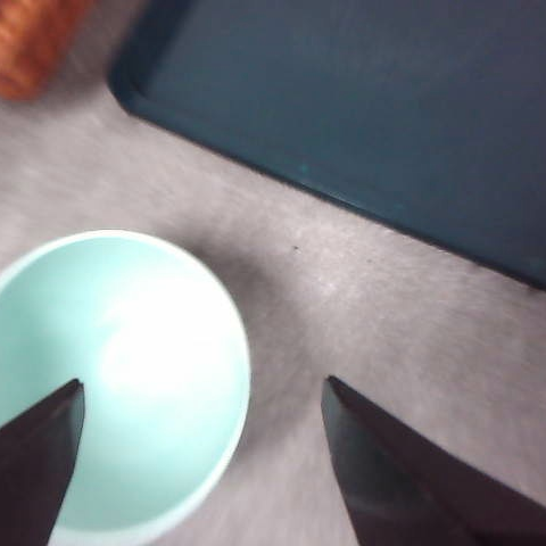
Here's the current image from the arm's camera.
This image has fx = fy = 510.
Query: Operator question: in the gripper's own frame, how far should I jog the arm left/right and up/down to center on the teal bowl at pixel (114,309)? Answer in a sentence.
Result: It's 44 mm left and 38 mm down.
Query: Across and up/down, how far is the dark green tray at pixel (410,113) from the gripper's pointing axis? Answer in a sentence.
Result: Move 101 mm right and 53 mm up.
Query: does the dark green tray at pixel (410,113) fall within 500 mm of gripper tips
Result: Yep.
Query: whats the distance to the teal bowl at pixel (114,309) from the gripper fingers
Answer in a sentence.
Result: The gap is 139 mm.
